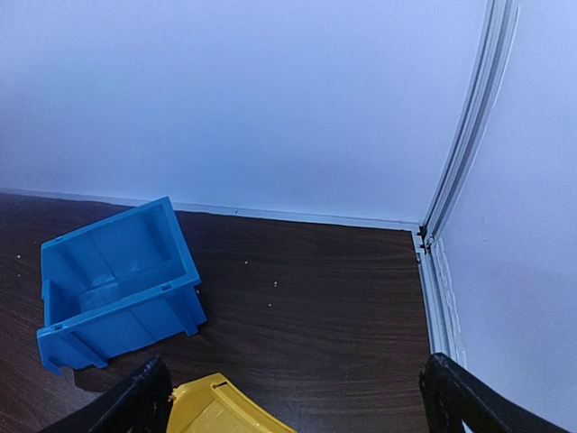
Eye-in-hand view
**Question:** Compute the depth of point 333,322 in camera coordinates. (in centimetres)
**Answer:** 38.4

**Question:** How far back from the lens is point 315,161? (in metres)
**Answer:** 0.476

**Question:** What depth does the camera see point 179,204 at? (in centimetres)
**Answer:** 55.7

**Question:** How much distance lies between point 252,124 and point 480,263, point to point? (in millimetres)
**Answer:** 383

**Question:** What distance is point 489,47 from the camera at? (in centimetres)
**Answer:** 30.3

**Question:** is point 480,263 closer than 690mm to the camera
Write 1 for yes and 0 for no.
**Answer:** 1

